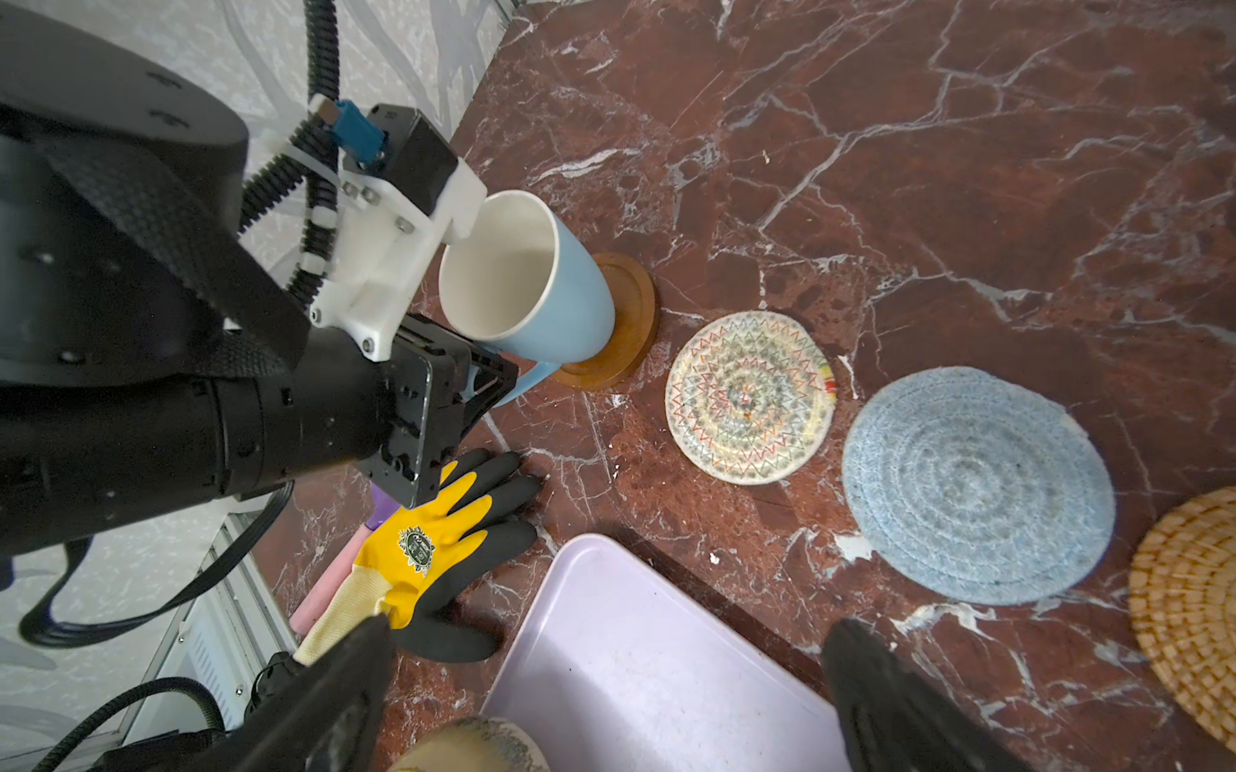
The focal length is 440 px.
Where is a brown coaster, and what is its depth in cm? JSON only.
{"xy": [636, 314], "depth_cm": 33.2}
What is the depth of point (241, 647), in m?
0.472
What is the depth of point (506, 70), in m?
0.522
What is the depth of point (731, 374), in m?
0.289
